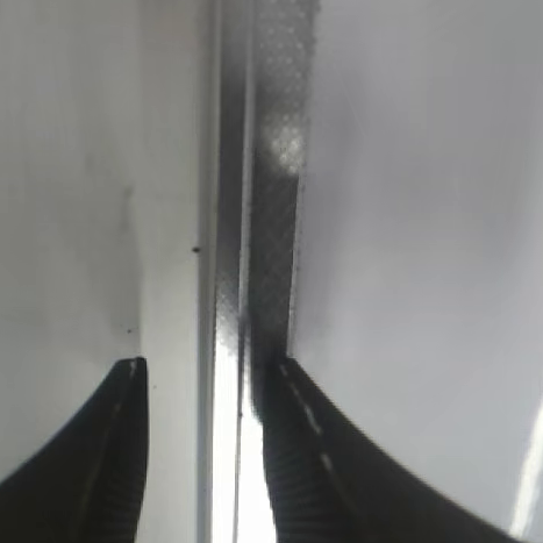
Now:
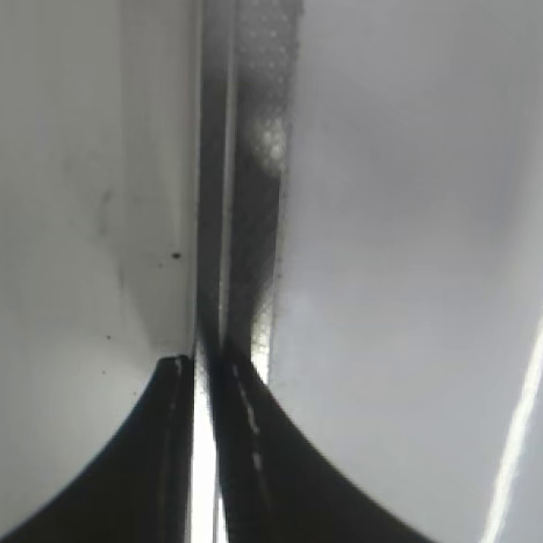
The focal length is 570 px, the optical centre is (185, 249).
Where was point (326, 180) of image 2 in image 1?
[347, 174]
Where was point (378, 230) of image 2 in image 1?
[400, 224]
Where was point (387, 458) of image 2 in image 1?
[410, 454]
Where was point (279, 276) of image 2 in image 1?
[301, 270]
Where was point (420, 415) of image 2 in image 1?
[443, 410]
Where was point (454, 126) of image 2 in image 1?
[476, 119]
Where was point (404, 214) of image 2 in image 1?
[426, 208]
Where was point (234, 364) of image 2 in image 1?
on the gripper
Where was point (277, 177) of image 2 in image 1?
[295, 171]
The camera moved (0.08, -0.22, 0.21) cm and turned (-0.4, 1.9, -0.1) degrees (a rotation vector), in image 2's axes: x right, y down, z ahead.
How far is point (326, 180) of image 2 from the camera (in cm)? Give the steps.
In image 1: (347, 174)
Lens distortion: small
Corrected for the turn = (347, 174) rotated by (0.4, -1.9, 0.1) degrees = (327, 171)
Disparity in y = 171 - 180 = -9 px, too small to triangulate
Depth by eye ≈ 12.0 cm
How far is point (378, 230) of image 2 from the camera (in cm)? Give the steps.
In image 1: (400, 224)
Lens distortion: small
Corrected for the turn = (400, 224) rotated by (0.4, -1.9, 0.1) degrees = (379, 221)
Disparity in y = 221 - 230 = -9 px, too small to triangulate
Depth by eye ≈ 12.5 cm
